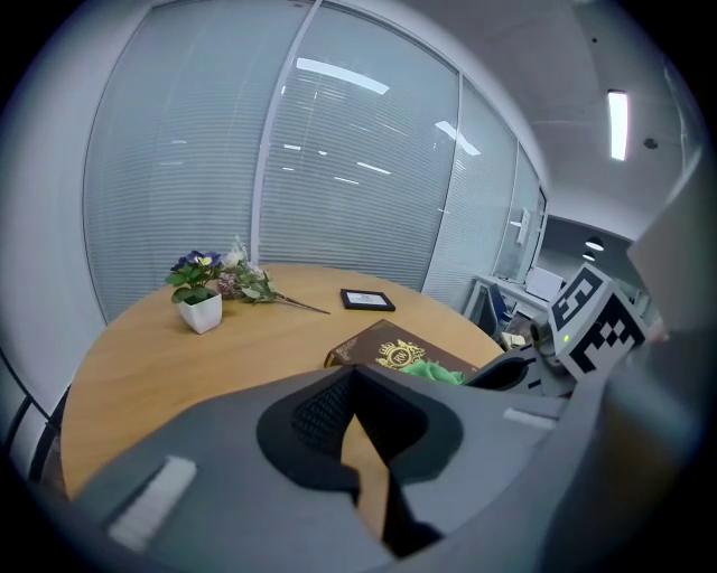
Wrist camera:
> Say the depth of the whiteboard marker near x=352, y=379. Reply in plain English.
I can't find the whiteboard marker in this picture.
> Locate a brown book with one point.
x=392, y=350
> Work out whether the spot at x=469, y=370 or the spot at x=318, y=292 is the more distant one. Reply in plain English.
In this photo, of the spot at x=469, y=370 and the spot at x=318, y=292, the more distant one is the spot at x=318, y=292.
